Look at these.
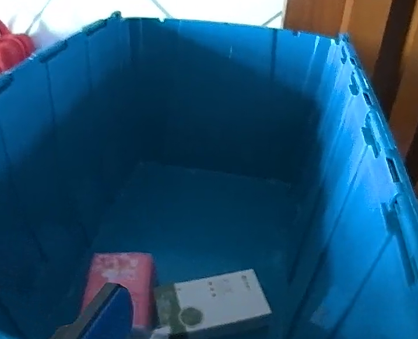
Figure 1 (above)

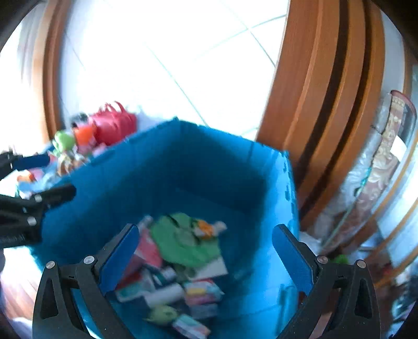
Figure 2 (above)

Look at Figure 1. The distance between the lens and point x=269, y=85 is 0.553 m.
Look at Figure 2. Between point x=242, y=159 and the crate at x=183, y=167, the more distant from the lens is the crate at x=183, y=167.
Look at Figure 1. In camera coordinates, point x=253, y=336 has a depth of 0.414 m.
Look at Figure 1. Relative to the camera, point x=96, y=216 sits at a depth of 0.565 m.
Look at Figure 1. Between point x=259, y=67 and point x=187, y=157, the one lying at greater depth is point x=187, y=157.
